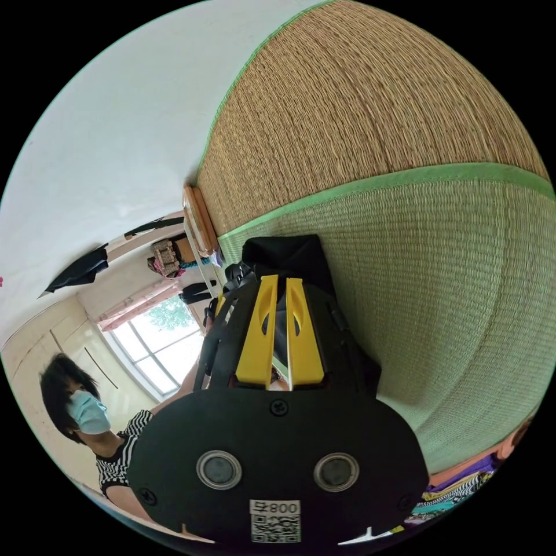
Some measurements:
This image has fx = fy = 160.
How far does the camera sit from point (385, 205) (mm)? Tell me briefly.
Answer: Point (385, 205) has a depth from the camera of 145 mm.
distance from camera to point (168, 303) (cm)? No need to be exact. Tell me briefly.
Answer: The z-distance from the camera to point (168, 303) is 338 cm.
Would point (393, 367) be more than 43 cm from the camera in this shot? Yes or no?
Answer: no
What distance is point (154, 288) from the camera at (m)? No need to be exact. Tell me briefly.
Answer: The z-distance from the camera to point (154, 288) is 2.93 m.
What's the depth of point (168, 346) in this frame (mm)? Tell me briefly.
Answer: From the viewpoint of this photo, point (168, 346) is 3657 mm away.
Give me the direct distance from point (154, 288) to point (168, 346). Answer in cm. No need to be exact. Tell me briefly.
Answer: Straight-line distance, point (154, 288) to point (168, 346): 180 cm.
